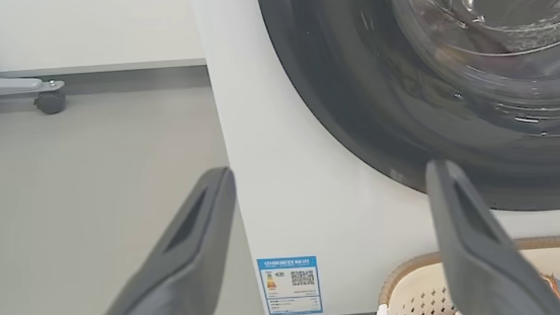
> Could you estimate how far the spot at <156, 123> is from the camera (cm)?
Judging by eye, the spot at <156, 123> is 103.8 centimetres from the camera.
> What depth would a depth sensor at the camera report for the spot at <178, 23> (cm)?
From the viewpoint of this photo, the spot at <178, 23> is 103.8 centimetres away.
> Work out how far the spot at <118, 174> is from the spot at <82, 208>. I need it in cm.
The actual distance between the spot at <118, 174> and the spot at <82, 208> is close to 9.1 centimetres.
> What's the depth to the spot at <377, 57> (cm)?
The spot at <377, 57> is at a depth of 37.9 centimetres.
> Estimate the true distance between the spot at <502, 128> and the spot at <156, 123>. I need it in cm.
The direct distance between the spot at <502, 128> and the spot at <156, 123> works out to 77.2 centimetres.
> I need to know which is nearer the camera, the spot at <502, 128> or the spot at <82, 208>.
In the depth comparison of the spot at <502, 128> and the spot at <82, 208>, the closer one is the spot at <502, 128>.
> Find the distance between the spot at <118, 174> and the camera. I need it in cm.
The estimated depth of the spot at <118, 174> from the camera is 91.5 centimetres.
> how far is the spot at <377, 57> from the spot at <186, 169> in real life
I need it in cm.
The 3D distance between the spot at <186, 169> and the spot at <377, 57> comes to 58.5 centimetres.
